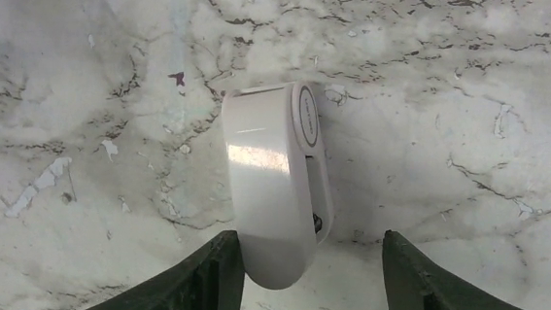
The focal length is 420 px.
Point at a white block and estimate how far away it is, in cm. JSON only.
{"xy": [274, 195], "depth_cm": 12.7}
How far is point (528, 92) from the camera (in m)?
0.141
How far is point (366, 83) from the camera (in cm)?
15.0
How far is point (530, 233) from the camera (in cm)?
15.8
